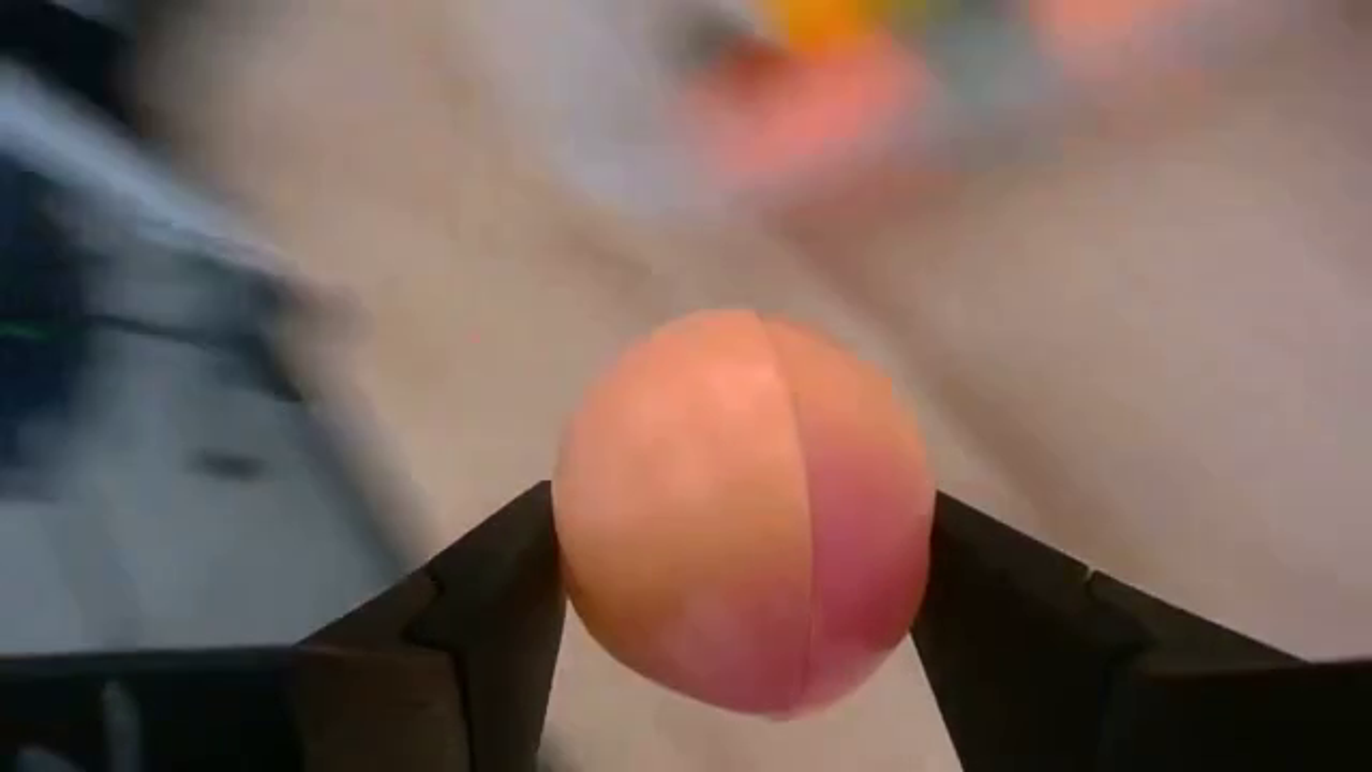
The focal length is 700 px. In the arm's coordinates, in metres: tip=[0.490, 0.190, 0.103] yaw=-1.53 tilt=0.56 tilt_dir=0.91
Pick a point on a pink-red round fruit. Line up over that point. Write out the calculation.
Pink-red round fruit: pixel (738, 505)
Going straight down, the gripper lands at: (750, 509)
Offset right in the image ≈ 0.009 m
Offset up in the image ≈ 0.006 m
Image right, in the arm's axes = (cos(yaw), sin(yaw)) = (cos(-1.53), sin(-1.53)) = (0.041, -0.999)
Image up, in the arm's axes = (-sin(yaw), cos(yaw)) = (0.999, 0.041)
Move = offset right × image right + offset up × image up = 0.009 × (0.041, -0.999) + 0.006 × (0.999, 0.041) = (0.006, -0.009) m
Target = tip + move = (0.490, 0.190) + (0.006, -0.009) = (0.496, 0.181) m
Distance to move = √(0.006² + (-0.009)²) = 0.011 m
Lined up before moving (within 0.02 m)? 0.011 < 0.02, so yes
